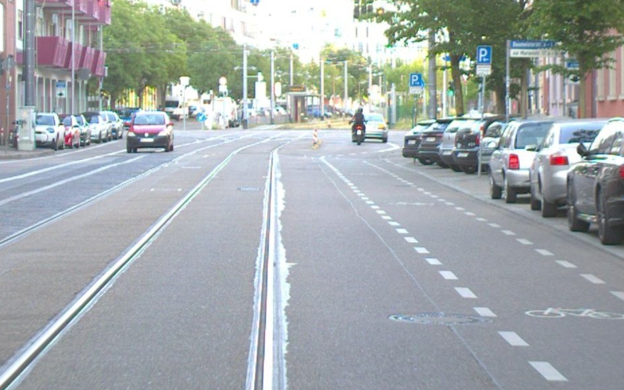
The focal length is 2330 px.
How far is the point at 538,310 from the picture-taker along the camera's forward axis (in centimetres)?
1848

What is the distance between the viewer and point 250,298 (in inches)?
732

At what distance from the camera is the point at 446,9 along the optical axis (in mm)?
62938

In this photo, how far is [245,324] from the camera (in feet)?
53.5

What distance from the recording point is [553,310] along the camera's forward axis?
18472 millimetres

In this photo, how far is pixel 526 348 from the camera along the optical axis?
1544 centimetres

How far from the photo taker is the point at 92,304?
1808 centimetres

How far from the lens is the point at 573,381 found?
13.5 m
